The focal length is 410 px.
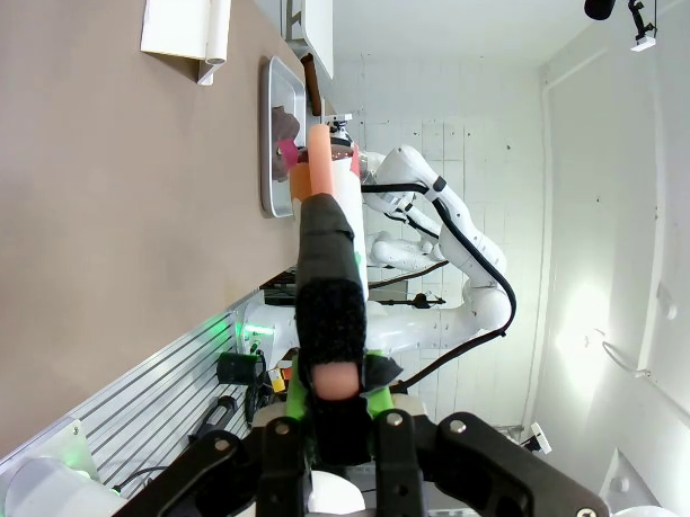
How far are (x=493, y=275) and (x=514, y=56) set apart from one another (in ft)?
10.771

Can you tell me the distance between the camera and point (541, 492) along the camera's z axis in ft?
0.224

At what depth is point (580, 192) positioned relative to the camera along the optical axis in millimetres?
2938

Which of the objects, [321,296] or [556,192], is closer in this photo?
[321,296]

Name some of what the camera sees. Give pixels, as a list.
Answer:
- black-wrapped cylinder [325,265]

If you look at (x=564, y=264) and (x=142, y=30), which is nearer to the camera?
(x=142, y=30)

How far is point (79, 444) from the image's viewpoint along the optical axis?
1.377 ft

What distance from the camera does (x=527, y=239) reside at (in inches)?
147.25

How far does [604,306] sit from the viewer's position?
2.556 m

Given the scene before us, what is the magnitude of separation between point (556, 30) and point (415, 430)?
355.5 centimetres

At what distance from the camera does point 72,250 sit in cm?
30.8

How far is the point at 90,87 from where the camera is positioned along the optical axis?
310 mm

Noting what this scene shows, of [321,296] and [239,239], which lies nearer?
[321,296]

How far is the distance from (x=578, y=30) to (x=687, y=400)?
273.2 centimetres

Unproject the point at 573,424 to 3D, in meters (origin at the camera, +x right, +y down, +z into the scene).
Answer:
(1.951, 1.397, 2.895)

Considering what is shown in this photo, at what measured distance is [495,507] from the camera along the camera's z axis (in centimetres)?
8.0

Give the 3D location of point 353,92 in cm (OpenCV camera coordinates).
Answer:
(8.2, -166.3, 385.8)

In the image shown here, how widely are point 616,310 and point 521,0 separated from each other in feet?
7.524
